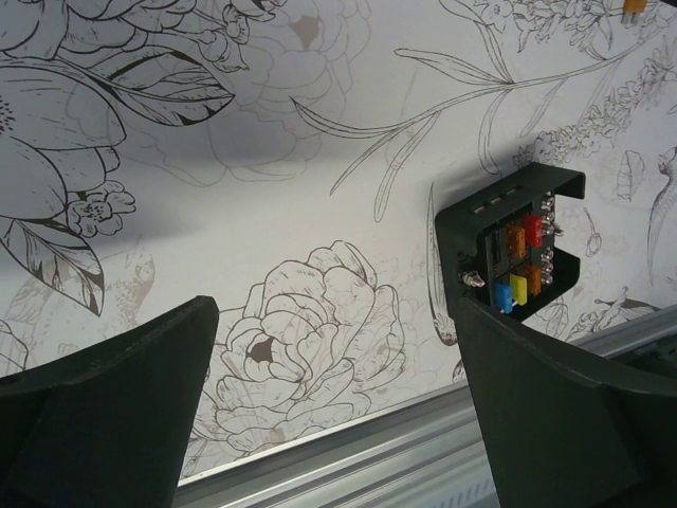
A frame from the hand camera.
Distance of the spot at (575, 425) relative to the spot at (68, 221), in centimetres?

It comes to 17.2 cm.

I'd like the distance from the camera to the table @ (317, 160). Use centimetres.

Looks like 19.4 cm.

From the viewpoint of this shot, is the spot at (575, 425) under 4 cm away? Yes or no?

No.

